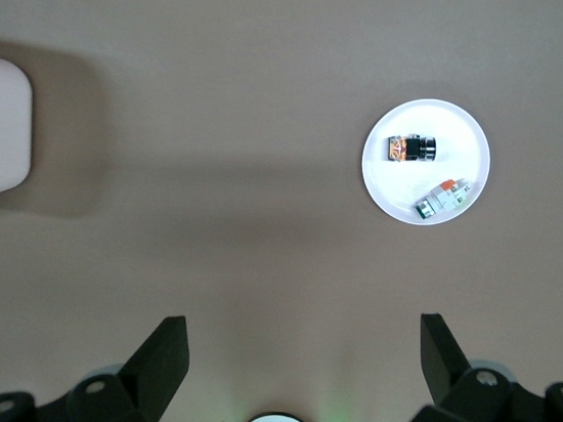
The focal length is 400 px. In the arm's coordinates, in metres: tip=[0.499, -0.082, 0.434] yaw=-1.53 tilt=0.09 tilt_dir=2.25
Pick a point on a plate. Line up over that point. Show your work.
Plate: at (396, 185)
Going straight down, the gripper lands at: (339, 168)
Gap right in the image ≈ 0.085 m
Gap up in the image ≈ -0.026 m
Image right, in the arm's axes = (cos(yaw), sin(yaw)) = (cos(-1.53), sin(-1.53)) = (0.041, -0.999)
Image up, in the arm's axes = (-sin(yaw), cos(yaw)) = (0.999, 0.041)
Move = gap right × image right + gap up × image up = 0.085 × (0.041, -0.999) + (-0.026) × (0.999, 0.041) = (-0.022, -0.086) m
Goal = tip + move = (0.499, -0.082) + (-0.022, -0.086) = (0.477, -0.168) m
Length of the move = √((-0.022)² + (-0.086)²) = 0.089 m
Lined up to begin with (within 0.02 m)? 0.089 ≥ 0.02, so no
